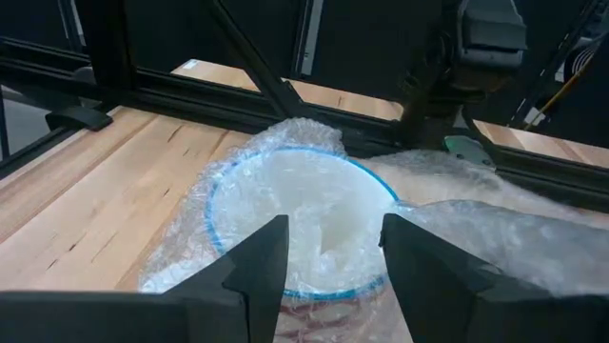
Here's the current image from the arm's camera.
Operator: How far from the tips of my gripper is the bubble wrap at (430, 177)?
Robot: Close to 10.1 inches.
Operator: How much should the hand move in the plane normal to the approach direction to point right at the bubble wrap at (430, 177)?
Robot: The gripper should go 4.8 inches right and 2.6 inches down.
